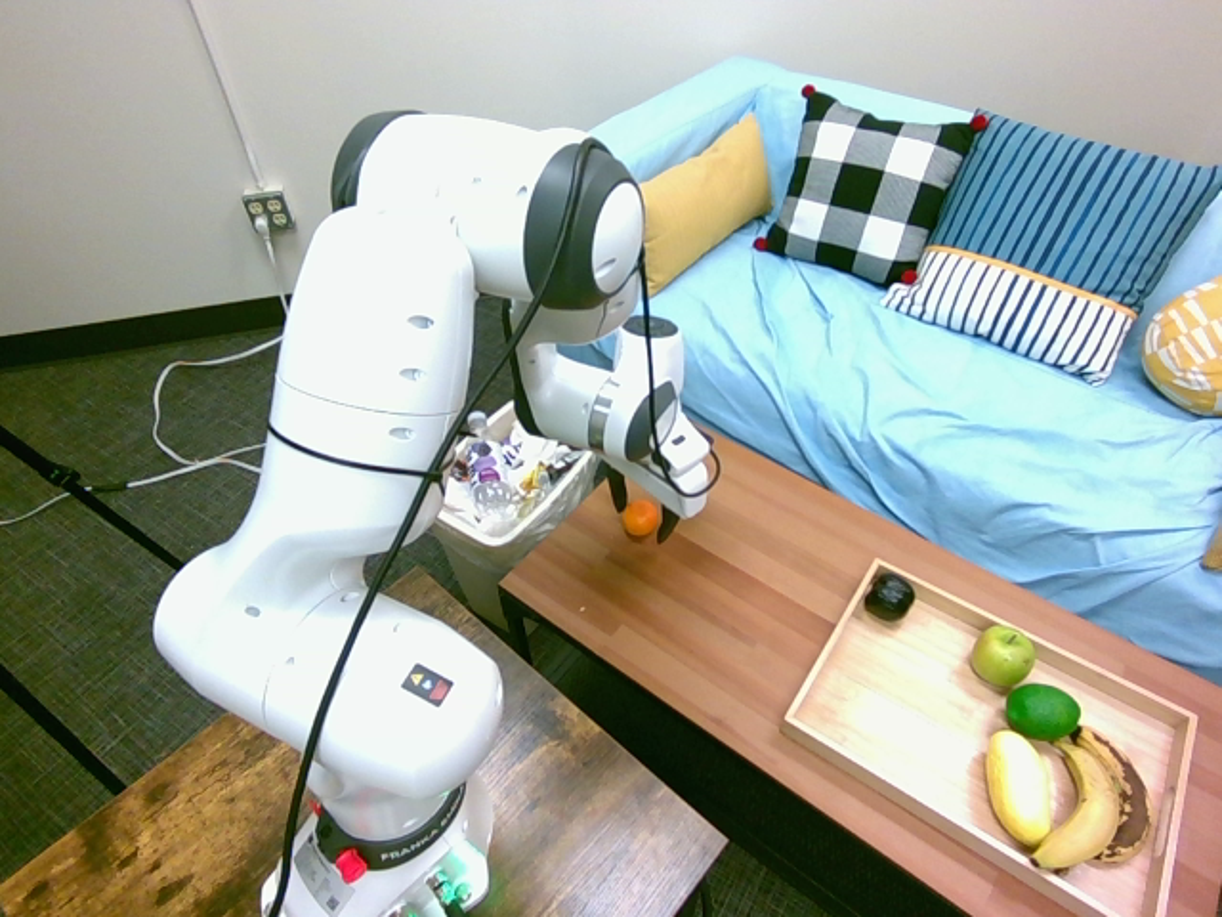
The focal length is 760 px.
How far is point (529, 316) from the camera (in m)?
0.719
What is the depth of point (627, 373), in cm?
86.2
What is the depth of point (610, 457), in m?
1.078
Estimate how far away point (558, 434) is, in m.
0.882
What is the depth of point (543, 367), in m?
0.811
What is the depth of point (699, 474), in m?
0.976
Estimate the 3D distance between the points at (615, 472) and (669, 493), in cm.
12.1
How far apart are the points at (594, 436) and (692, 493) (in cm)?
18.2
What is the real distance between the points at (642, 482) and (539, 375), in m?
0.281
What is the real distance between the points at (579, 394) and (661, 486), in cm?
21.4
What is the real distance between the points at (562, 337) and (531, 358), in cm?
9.1
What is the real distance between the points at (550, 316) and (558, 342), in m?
0.048
